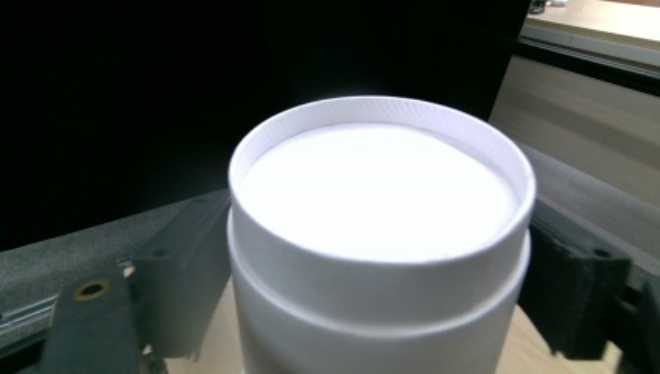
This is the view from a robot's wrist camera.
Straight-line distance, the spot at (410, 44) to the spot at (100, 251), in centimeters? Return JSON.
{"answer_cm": 144.5}

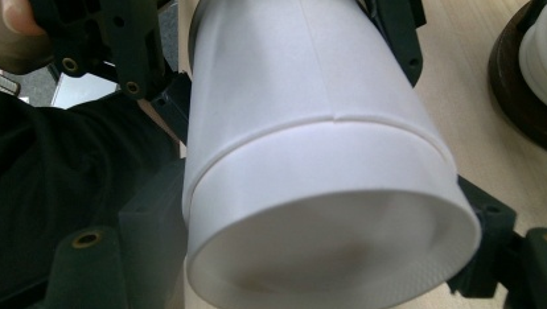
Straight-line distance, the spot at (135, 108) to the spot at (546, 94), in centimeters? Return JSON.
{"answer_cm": 35.8}

